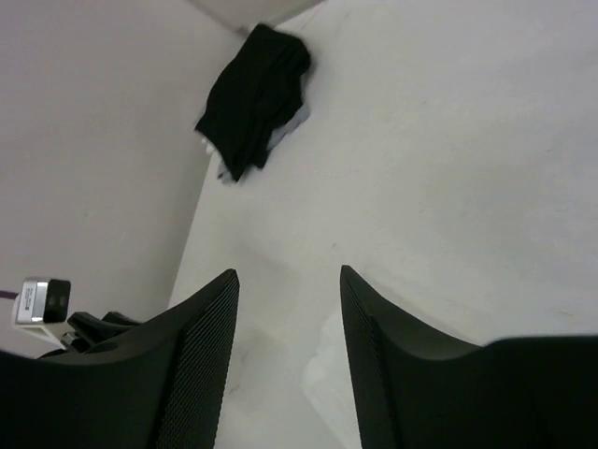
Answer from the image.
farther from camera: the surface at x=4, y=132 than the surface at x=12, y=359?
Yes
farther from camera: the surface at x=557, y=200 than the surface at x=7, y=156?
No
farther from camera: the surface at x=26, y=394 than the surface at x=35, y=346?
No
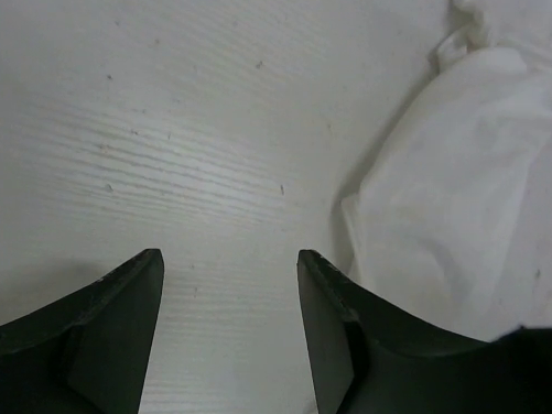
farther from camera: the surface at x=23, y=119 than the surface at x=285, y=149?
No
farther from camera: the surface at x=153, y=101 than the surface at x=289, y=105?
No
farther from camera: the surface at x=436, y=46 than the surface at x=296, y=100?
Yes
